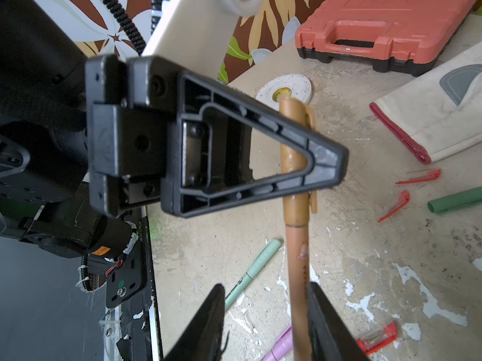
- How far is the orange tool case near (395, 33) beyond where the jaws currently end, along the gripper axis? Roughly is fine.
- 327 mm in the pointing direction.
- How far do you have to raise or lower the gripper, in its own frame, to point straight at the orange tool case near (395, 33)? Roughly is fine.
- The up/down move of the end effector in its own frame that lines it up with the orange tool case near (395, 33) is 139 mm up.
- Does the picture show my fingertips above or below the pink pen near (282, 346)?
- The fingertips appear above the pink pen near (282, 346) in the picture.
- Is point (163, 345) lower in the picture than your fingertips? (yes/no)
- Yes.
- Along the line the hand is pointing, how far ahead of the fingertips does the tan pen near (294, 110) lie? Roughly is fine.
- I'd say 33 mm.
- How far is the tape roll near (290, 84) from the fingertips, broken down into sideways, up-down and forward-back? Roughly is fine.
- The fingertips need to go 56 mm right, 65 mm up and 404 mm forward.
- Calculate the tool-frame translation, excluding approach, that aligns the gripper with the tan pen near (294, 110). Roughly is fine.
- Aligning the claw with the tan pen near (294, 110) in the gripper's own frame takes 14 mm right and 73 mm up.
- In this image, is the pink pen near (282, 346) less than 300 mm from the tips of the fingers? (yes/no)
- yes
